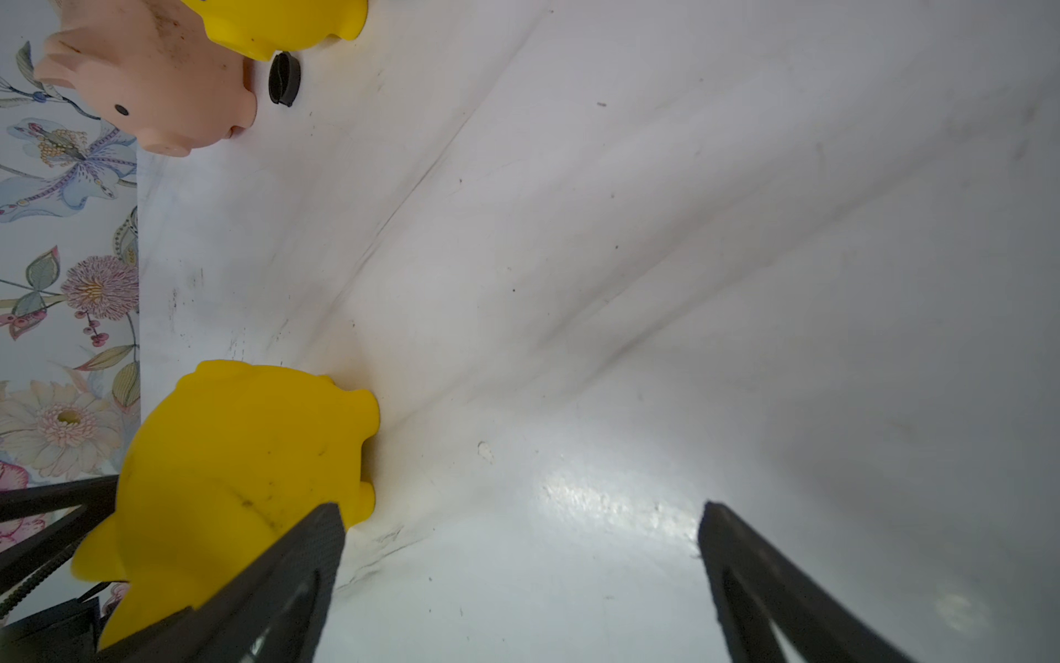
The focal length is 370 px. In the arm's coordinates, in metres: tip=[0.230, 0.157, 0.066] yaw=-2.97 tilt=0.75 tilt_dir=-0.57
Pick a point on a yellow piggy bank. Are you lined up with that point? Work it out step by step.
Yellow piggy bank: at (259, 29)
Going straight down, the gripper lands at: (604, 462)
Offset right in the image ≈ -0.166 m
Offset up in the image ≈ 0.192 m
Image right, in the arm's axes = (cos(yaw), sin(yaw)) = (cos(-2.97), sin(-2.97)) = (-0.985, -0.171)
Image up, in the arm's axes = (-sin(yaw), cos(yaw)) = (0.171, -0.985)
Move = offset right * image right + offset up * image up = -0.166 * (-0.985, -0.171) + 0.192 * (0.171, -0.985) = (0.196, -0.161) m
New position = tip + move = (0.230, 0.157) + (0.196, -0.161) = (0.426, -0.004) m
Length of the move = sqrt(0.196^2 + (-0.161)^2) = 0.254 m
Lined up (within 0.02 m)? 0.254 >= 0.02, so no
